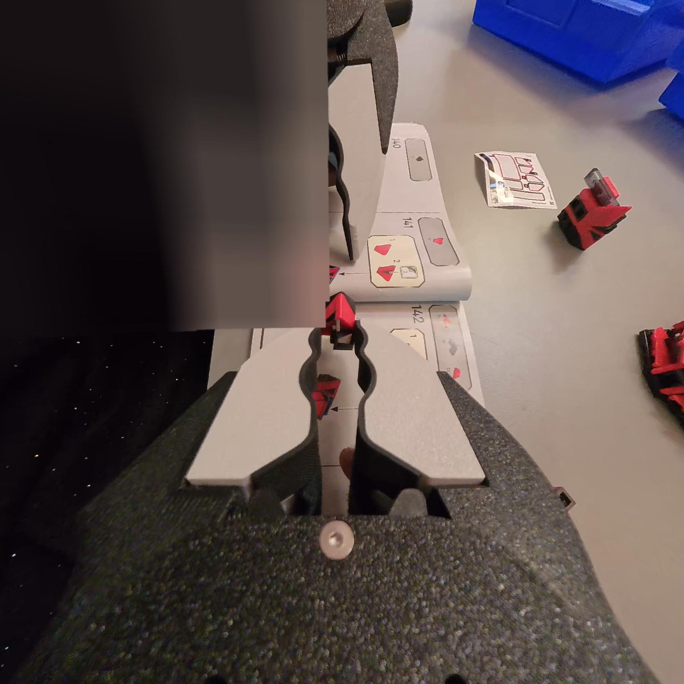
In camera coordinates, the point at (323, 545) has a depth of 5 cm.
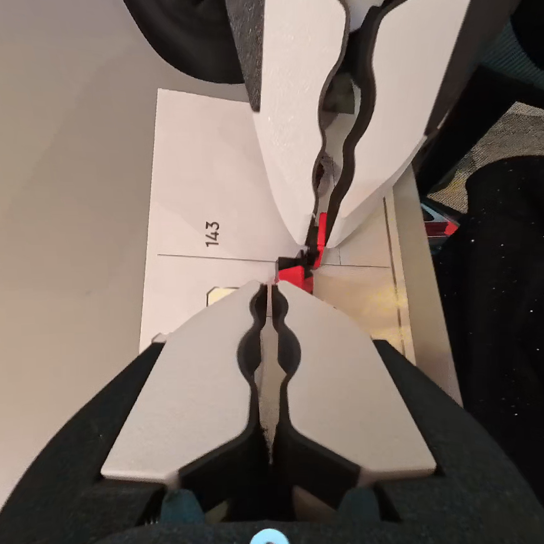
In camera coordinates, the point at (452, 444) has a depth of 7 cm.
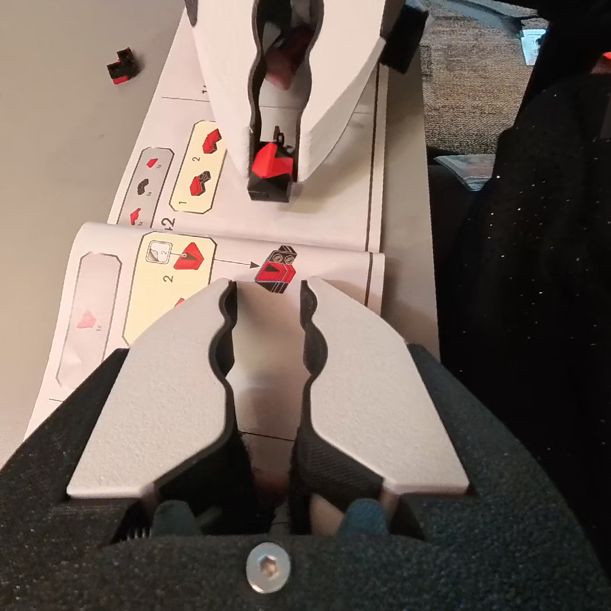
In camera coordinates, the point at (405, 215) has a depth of 18 cm.
